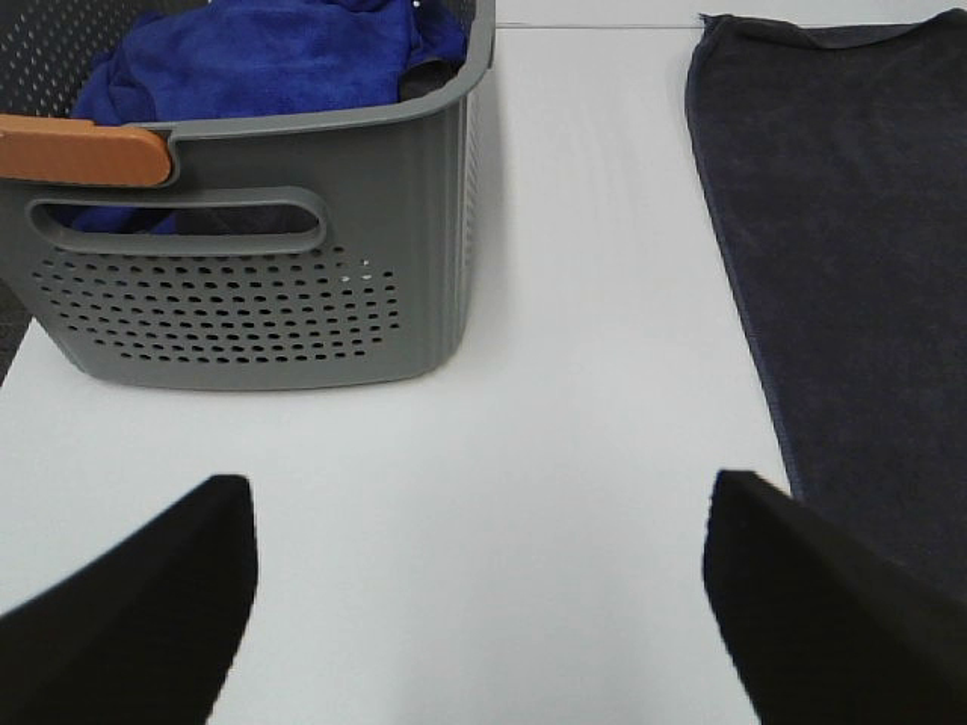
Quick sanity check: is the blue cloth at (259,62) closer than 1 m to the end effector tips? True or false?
true
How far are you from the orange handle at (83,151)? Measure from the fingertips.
0.236 m
